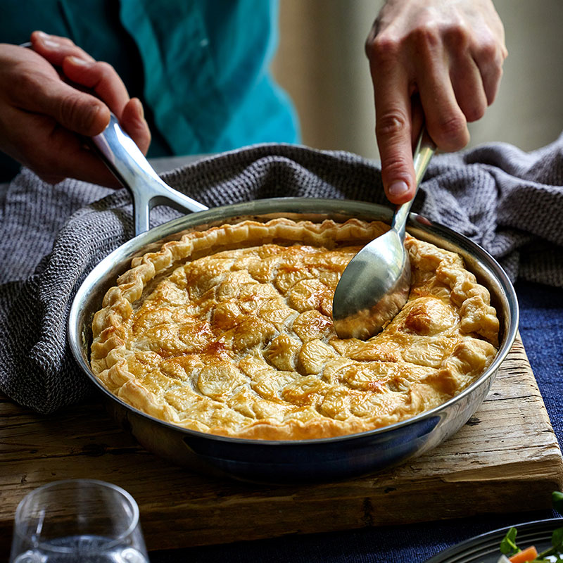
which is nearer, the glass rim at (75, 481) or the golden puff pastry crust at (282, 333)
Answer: The glass rim
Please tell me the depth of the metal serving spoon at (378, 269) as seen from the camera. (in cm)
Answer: 73.2 cm
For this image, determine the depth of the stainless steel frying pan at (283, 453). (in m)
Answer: 0.593 m
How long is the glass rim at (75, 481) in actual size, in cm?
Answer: 5.9 cm
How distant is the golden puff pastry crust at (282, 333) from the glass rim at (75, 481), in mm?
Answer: 215 mm
